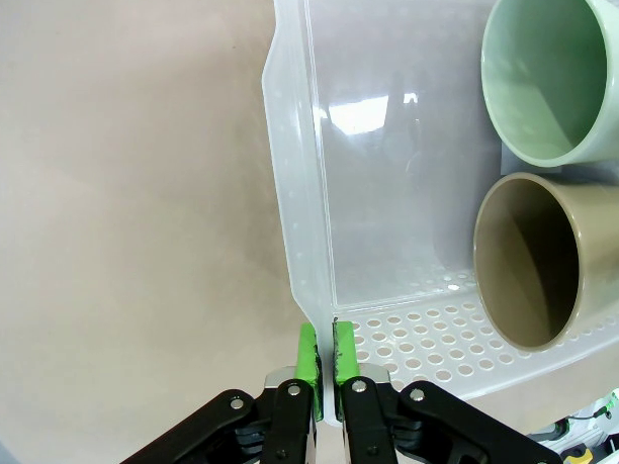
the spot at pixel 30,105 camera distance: 0.151 m
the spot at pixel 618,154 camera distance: 0.119 m
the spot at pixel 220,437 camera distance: 0.086 m
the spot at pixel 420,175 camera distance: 0.184 m
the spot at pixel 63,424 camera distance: 0.233 m
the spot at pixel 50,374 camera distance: 0.214 m
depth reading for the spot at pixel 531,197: 0.166 m
